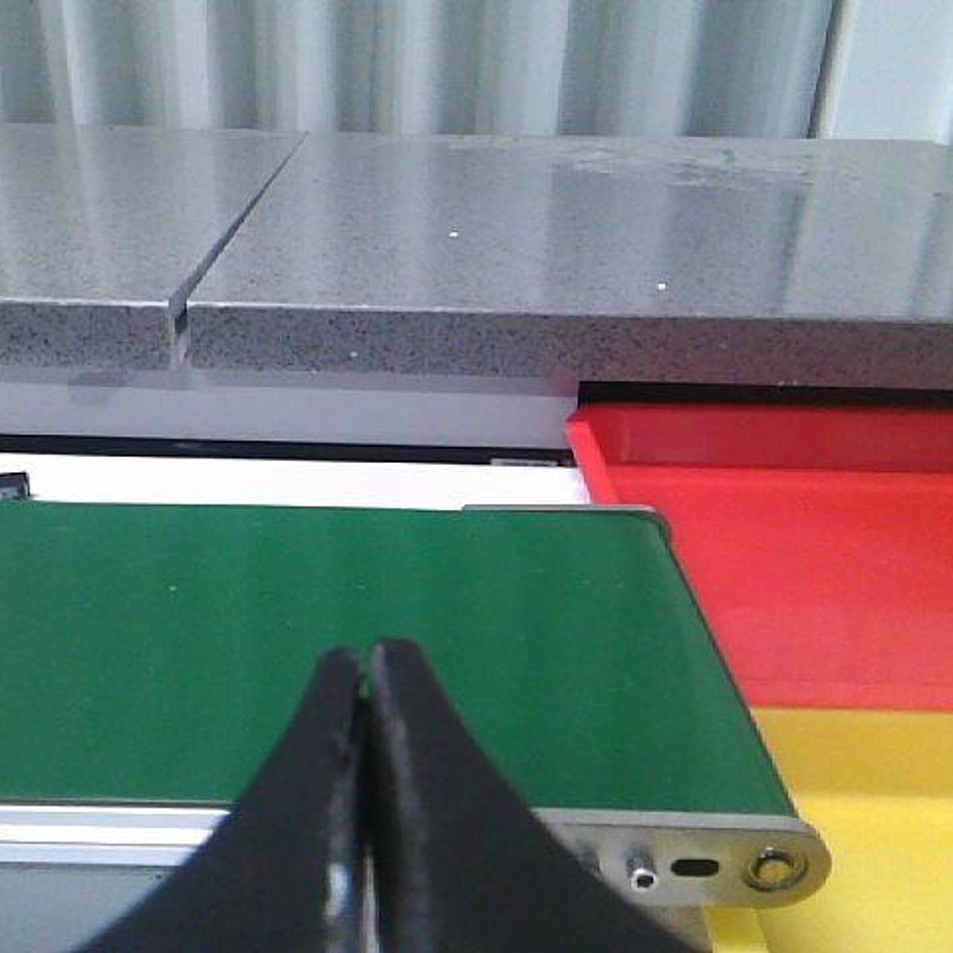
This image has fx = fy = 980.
Question: Poking the red plastic tray seen at (x=807, y=546) so it moves toward the image's vertical centre line: left or right side?
A: left
B: right
Answer: B

Question: If this photo were cut into a left photo and a right photo, which one, right or left, would the red plastic tray seen at (x=807, y=546) mostly be missing from?
A: left
B: right
Answer: A

